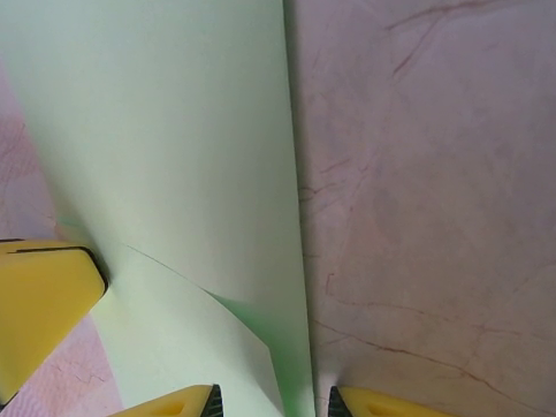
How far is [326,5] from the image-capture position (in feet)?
0.199

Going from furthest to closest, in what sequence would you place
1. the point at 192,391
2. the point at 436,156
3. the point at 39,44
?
the point at 39,44 → the point at 192,391 → the point at 436,156

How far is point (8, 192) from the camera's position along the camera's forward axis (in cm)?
16.2

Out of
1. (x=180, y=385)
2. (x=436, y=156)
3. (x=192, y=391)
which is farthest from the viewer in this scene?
(x=180, y=385)

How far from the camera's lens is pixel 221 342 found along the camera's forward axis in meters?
0.107

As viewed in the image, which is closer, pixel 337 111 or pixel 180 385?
pixel 337 111

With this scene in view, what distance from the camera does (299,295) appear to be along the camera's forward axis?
84 mm

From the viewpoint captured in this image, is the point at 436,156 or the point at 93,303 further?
the point at 93,303

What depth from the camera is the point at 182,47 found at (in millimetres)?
79

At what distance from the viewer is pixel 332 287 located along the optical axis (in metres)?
0.079

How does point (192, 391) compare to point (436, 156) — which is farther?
point (192, 391)

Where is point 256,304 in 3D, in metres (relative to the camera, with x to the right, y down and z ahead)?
(-0.005, 0.020, 0.093)

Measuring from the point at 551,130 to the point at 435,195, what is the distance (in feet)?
0.051

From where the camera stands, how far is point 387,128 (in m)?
0.062

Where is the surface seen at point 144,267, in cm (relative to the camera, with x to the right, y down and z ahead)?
(-3.5, 1.6, 11.8)

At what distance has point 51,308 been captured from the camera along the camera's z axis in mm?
117

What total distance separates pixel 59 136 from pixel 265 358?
8.0 centimetres

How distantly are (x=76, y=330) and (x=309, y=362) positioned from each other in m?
0.123

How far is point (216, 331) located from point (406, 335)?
50mm

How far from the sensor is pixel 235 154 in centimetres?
8.0

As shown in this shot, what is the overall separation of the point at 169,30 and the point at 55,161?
6.8 centimetres

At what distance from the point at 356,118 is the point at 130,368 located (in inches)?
5.11

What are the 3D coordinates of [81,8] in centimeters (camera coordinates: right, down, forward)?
(-4.0, -4.1, 9.4)
